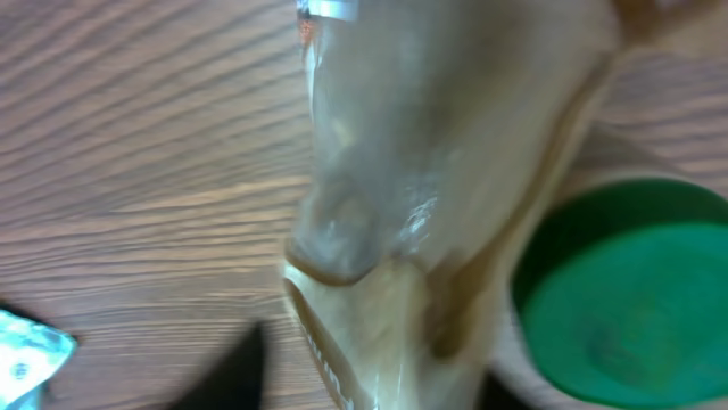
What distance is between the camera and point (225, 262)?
0.723ft

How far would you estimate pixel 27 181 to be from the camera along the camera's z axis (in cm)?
21.5

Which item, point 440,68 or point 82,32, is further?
point 82,32

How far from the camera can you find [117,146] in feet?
0.637

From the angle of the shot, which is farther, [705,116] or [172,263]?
[172,263]

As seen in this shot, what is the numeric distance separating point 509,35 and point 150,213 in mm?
204

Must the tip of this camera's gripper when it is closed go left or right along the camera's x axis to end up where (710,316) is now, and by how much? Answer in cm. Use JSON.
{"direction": "right", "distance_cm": 9.1}

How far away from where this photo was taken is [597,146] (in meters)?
0.152

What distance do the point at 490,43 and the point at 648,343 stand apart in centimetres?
11.1

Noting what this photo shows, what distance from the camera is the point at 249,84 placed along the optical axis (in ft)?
0.550

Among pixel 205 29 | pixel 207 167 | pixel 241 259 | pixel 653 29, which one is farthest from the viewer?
pixel 241 259

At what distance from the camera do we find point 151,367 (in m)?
0.284

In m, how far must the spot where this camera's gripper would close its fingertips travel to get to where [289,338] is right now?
0.164

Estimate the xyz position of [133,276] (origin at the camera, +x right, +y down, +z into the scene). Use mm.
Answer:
(-148, 47, 239)

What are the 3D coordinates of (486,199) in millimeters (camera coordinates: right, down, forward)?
(52, -1, 151)

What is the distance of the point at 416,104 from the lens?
154 mm

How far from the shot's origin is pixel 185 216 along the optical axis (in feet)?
0.686

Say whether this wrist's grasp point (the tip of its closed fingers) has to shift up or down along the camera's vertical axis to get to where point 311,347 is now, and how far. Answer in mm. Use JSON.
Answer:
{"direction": "down", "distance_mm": 58}

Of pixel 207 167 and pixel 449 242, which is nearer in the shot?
pixel 449 242

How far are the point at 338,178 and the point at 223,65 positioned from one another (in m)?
0.072

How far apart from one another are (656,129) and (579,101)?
3.7 cm

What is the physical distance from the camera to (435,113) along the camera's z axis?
0.154 metres

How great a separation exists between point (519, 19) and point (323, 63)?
0.254 ft

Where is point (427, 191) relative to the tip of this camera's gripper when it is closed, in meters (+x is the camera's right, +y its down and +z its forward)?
(0.030, -0.040, 0.068)

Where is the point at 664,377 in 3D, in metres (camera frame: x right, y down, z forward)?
(0.086, 0.049, 0.103)

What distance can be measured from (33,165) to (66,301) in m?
0.108

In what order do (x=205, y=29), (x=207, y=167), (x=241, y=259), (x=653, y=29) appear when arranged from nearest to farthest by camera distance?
(x=653, y=29), (x=205, y=29), (x=207, y=167), (x=241, y=259)
